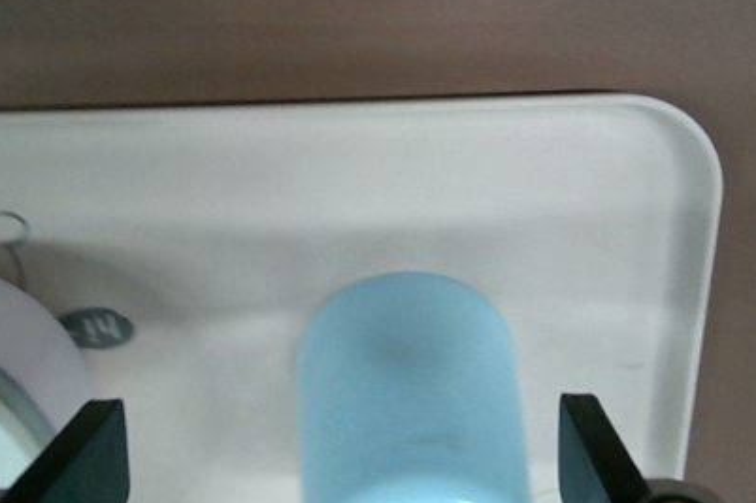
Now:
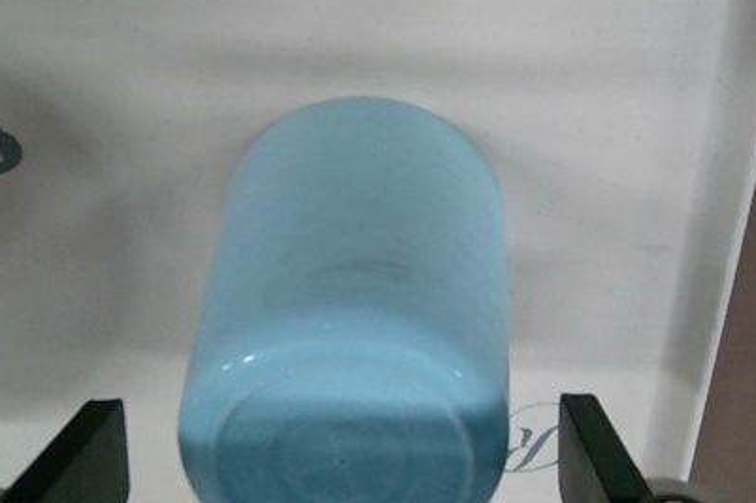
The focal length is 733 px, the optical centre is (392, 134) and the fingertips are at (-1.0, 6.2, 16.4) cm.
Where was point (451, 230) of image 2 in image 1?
[483, 393]
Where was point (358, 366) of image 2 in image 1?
out of view
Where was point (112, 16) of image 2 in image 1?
[204, 227]
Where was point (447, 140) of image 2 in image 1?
[469, 304]
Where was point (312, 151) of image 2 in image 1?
[370, 328]
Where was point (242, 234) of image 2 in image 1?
[330, 404]
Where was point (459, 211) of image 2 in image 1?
[486, 373]
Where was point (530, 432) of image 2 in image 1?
out of view
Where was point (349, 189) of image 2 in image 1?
[406, 366]
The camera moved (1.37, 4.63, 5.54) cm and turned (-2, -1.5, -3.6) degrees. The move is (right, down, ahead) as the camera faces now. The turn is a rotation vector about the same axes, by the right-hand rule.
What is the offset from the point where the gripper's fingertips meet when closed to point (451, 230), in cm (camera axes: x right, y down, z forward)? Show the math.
In image 1: (483, 393)
Lens distortion: small
With the camera's turn undone = (483, 393) rotated by (2, 1.5, 3.6) degrees = (486, 371)
Parallax in y = 371 - 230 = 141 px
Pixels from centre = 371 - 134 = 237 px
Depth = (focal length × move down - pixels from centre × move ahead) / parallax = (733 × 4.63 - 237 × 5.54) / 141 = (3393.79 - 1312.98) / 141 = 2080.81 / 141 = 14.8 cm
Right of the camera = (x - centre x) × depth / focal length = (451 - 392) × 14.8 / 733 = 1.2 cm
Down from the camera = (y - centre y) × depth / focal length = (230 - 134) × 14.8 / 733 = 1.9 cm
Offset = (right, down, depth) - fingertips = (1.2, 1.9, 14.8) - (-1.0, 6.2, 16.4) = (2.2, -4.3, -1.6) cm
Is that point where the fingertips would close? no
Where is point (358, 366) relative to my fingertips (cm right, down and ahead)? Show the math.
In image 1: out of view, so can't triangulate
Depth by eye ≈ 11.1 cm
Right of the camera = (x - centre x) × depth / focal length = (358 - 392) × 11.1 / 733 = -0.5 cm
Down from the camera = (y - centre y) × depth / focal length = (366 - 134) × 11.1 / 733 = 3.5 cm
Offset = (right, down, depth) - fingertips = (-0.5, 3.5, 11.1) - (-1.0, 6.2, 16.4) = (0.5, -2.7, -5.3) cm
Is that point where the fingertips would close? no
